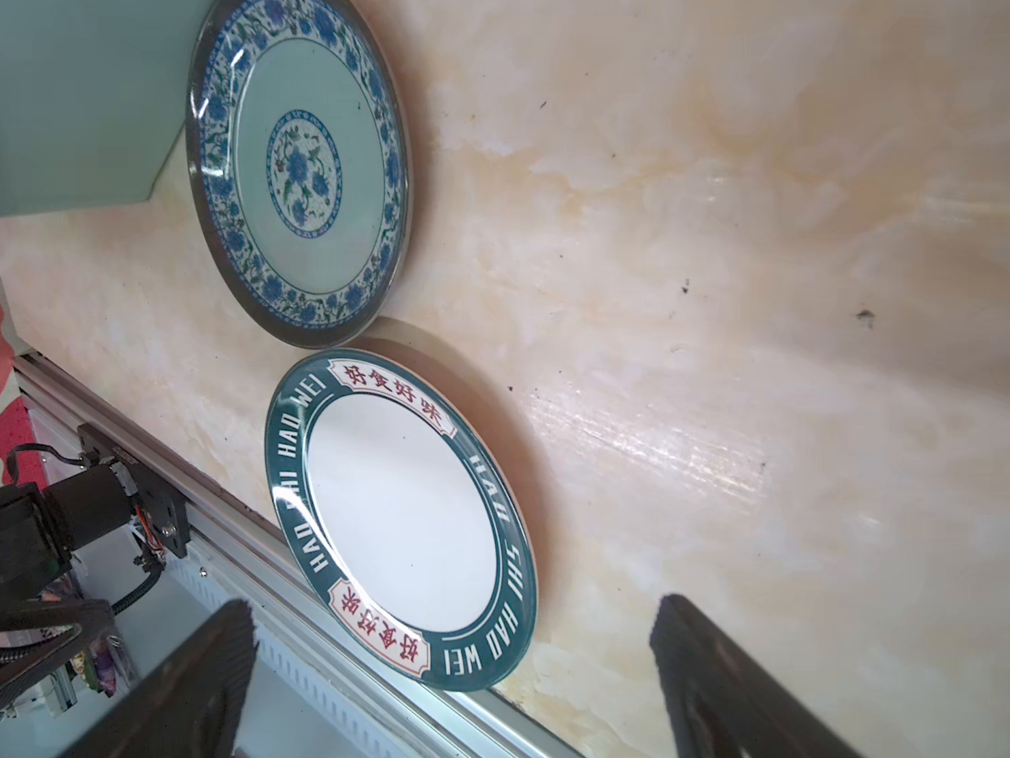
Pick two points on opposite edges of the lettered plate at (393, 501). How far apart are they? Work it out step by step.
True span: about 17.7 cm
Edges: (303, 360), (498, 680)
Span in pixels = sqrt((498 - 303)^2 + (680 - 360)^2) = 375 px
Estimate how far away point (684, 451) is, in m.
0.16
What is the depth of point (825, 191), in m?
0.12
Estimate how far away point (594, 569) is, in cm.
19.4
